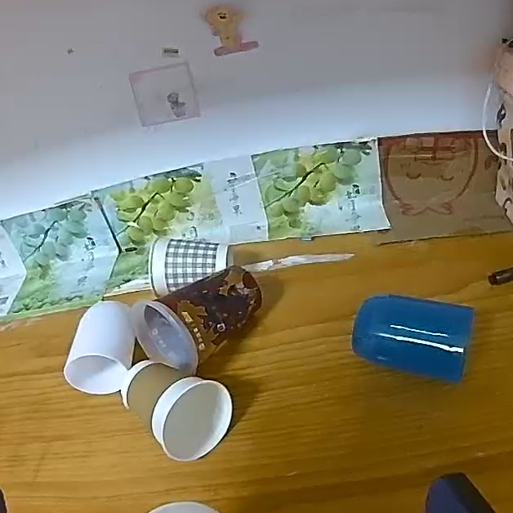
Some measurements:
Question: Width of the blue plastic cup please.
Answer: 6.7 centimetres

